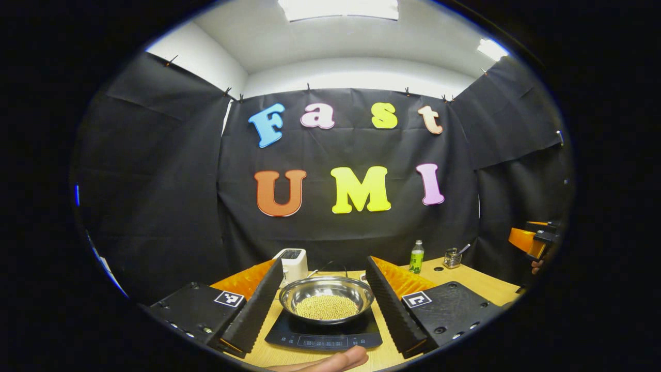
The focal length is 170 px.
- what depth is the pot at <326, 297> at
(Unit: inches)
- Roughly 16.0 in from the viewpoint.
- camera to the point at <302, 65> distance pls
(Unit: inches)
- The depth is 63.2 in.
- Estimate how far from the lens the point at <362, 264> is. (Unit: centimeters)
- Roughly 82.1 cm.
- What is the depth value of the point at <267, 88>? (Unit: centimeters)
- That's 157.8 cm.
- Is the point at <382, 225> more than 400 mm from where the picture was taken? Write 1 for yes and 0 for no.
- 1
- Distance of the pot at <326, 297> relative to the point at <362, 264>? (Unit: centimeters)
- The distance is about 46.9 cm.
